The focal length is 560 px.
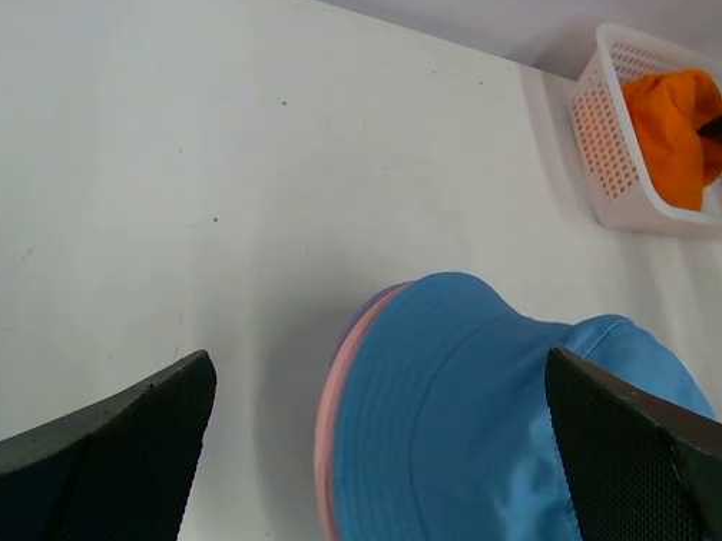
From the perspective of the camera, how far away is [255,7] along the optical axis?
59.2cm

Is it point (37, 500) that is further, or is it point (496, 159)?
point (496, 159)

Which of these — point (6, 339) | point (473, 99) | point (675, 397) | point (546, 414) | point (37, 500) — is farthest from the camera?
point (473, 99)

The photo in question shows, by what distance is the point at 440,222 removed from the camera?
584 mm

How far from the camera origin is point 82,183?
449 millimetres

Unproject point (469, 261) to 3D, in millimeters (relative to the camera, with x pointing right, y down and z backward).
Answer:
(113, -9, -580)

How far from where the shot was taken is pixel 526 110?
71.4 cm

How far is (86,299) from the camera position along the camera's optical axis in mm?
416

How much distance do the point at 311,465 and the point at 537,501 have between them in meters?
0.229

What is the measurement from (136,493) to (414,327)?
9.31 inches

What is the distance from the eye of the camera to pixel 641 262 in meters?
0.696

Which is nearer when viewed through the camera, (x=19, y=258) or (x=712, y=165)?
(x=19, y=258)

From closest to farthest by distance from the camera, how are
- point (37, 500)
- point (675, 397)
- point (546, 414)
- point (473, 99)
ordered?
1. point (37, 500)
2. point (546, 414)
3. point (675, 397)
4. point (473, 99)

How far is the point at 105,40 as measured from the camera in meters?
0.506

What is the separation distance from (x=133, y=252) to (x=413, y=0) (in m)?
0.433

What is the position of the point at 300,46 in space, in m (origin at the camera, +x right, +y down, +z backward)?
(-0.063, -0.234, -0.596)

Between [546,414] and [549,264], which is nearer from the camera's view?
[546,414]

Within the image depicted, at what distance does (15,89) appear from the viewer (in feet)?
1.498

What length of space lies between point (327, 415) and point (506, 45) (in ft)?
1.941

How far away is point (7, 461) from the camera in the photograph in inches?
3.12

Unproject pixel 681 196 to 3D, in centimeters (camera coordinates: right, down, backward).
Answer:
(39.4, -9.1, -67.1)

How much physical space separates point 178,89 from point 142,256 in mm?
169

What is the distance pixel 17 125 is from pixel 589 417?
478 mm
